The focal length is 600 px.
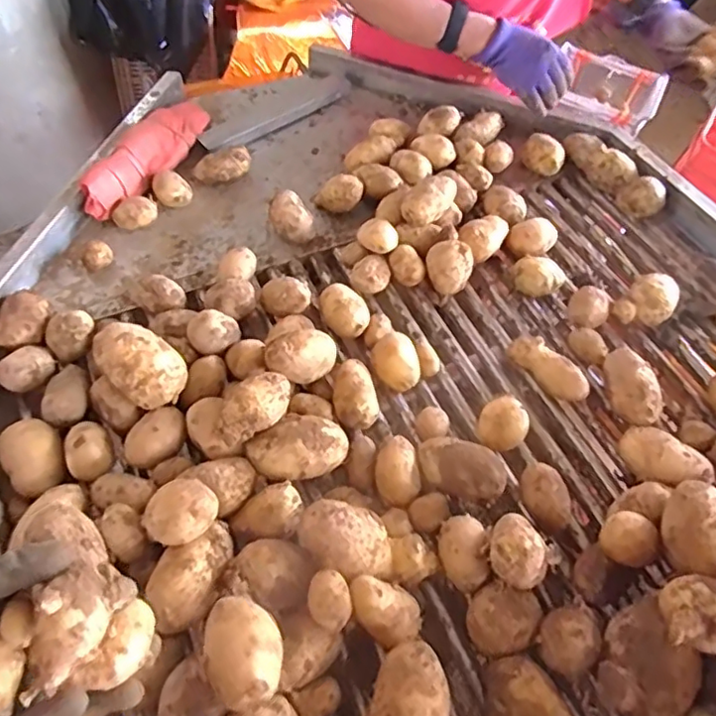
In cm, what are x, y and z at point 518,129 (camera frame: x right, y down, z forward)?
(27.5, -39.4, 99.0)

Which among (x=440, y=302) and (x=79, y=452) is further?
(x=440, y=302)

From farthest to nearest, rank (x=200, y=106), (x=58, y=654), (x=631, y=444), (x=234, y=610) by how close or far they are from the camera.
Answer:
(x=200, y=106)
(x=631, y=444)
(x=234, y=610)
(x=58, y=654)

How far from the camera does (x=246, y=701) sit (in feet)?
1.55

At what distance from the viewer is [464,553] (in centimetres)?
58.7

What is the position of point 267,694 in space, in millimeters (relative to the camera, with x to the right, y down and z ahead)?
(-68, 247, 476)

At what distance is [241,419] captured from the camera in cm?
60.2

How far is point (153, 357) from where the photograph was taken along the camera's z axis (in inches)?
24.65

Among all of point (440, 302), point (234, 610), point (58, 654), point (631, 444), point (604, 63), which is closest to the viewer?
point (58, 654)

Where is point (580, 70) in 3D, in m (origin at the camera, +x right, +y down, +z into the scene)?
(0.617, -0.796, 1.580)

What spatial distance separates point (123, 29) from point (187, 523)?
152.4 centimetres

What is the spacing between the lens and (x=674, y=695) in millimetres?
534

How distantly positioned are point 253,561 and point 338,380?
21.9cm

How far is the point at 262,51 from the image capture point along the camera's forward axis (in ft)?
5.27

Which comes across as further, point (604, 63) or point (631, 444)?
point (604, 63)

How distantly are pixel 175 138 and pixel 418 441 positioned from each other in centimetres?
60.2

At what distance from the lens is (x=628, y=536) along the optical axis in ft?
1.89

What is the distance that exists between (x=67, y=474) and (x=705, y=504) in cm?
60.0

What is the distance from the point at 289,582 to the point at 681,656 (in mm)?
335

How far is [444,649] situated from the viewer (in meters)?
0.60

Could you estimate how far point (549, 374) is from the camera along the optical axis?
2.358 ft

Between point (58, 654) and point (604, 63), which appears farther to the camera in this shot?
point (604, 63)

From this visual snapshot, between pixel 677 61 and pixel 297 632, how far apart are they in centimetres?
106.6
